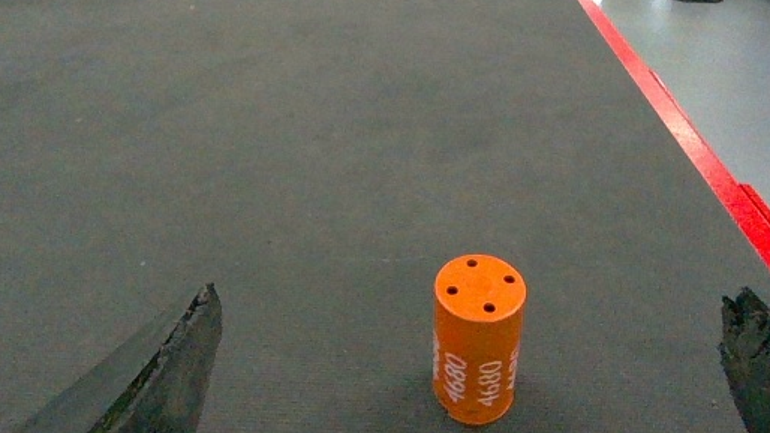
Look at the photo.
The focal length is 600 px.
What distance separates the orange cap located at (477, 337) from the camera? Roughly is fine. I'd estimate 11 in.
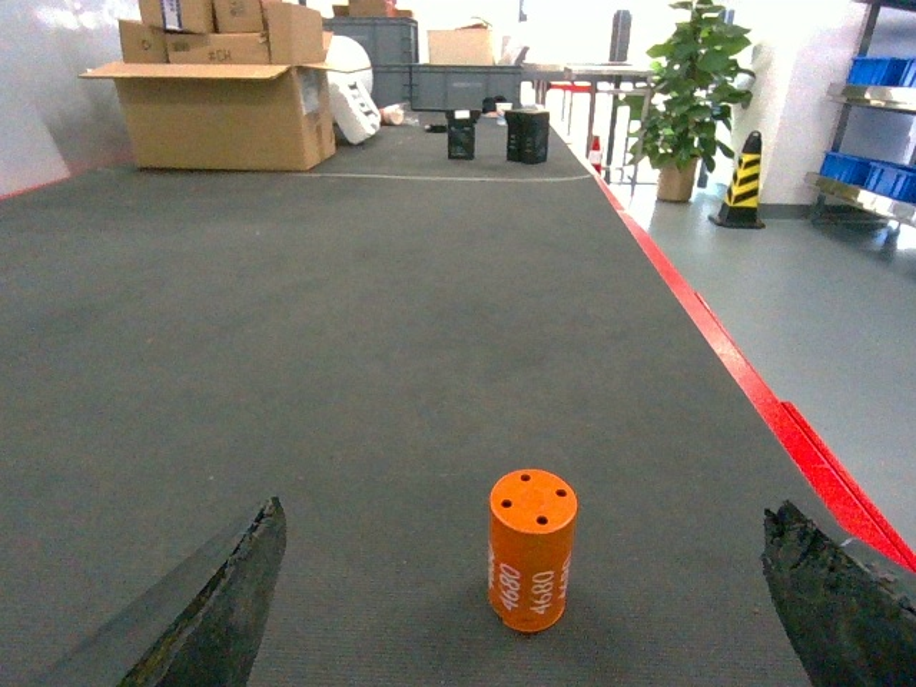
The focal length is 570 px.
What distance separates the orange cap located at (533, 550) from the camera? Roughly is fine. I'd estimate 11 in.
